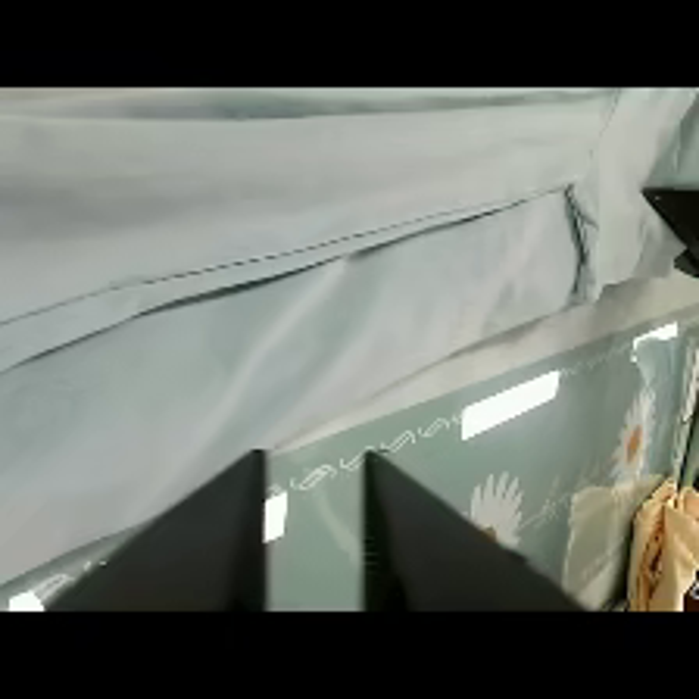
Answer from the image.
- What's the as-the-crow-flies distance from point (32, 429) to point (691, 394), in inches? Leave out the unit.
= 31.4
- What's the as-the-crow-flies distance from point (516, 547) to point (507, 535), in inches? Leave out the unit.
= 1.0
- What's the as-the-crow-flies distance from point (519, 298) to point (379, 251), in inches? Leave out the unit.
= 6.0
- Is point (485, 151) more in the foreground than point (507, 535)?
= Yep
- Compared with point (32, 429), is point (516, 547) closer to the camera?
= Nope
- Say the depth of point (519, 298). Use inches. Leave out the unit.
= 18.3
